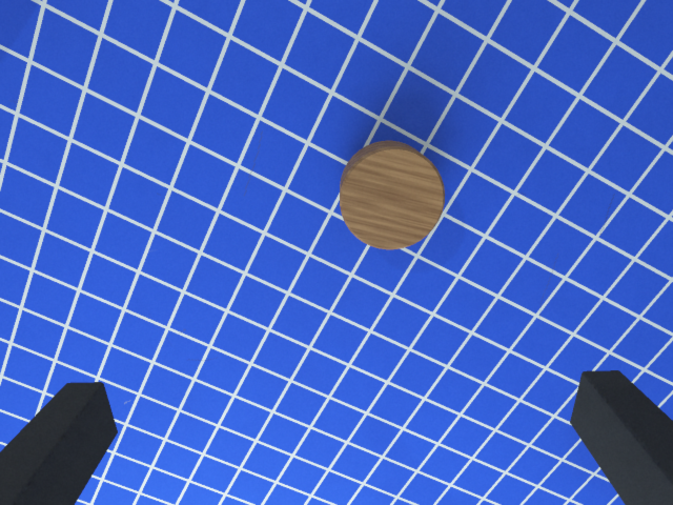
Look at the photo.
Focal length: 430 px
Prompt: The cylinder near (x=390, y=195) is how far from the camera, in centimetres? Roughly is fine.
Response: Looks like 15 cm.

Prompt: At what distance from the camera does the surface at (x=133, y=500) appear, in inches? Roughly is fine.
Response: Close to 9 in.

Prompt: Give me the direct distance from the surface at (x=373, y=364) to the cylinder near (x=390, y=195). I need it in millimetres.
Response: Straight line: 90 mm.

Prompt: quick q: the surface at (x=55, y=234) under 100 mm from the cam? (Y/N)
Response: N

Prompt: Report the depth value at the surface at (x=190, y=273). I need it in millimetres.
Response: The depth is 190 mm.

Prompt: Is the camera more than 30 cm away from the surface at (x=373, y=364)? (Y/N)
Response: N

